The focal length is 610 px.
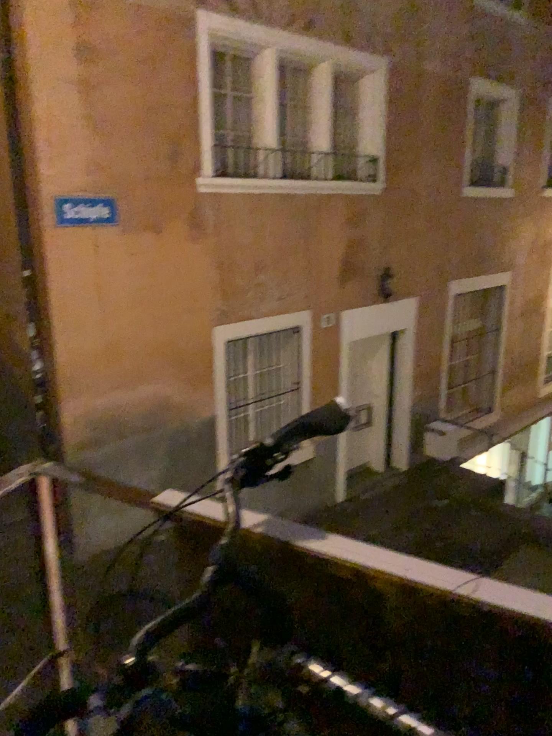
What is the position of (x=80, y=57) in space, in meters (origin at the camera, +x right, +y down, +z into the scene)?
(-1.41, -2.19, 4.39)

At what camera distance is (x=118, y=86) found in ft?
15.2

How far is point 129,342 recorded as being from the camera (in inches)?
197

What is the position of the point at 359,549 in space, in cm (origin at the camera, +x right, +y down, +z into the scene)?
(12, 27, 88)

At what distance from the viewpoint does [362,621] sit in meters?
0.95

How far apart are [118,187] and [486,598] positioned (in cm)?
456

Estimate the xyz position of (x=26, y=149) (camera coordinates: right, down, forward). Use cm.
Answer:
(-178, -150, 434)

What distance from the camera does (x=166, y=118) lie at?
4.96 metres

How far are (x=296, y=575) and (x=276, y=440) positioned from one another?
0.25 metres

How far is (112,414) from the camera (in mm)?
4988

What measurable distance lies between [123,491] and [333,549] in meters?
0.40

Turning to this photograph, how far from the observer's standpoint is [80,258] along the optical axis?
4.67m

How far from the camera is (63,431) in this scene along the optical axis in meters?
4.87

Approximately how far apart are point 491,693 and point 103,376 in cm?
442

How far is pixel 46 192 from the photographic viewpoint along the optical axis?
4.43 meters

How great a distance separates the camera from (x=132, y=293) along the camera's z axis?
4.97 meters

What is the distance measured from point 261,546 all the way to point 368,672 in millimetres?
273
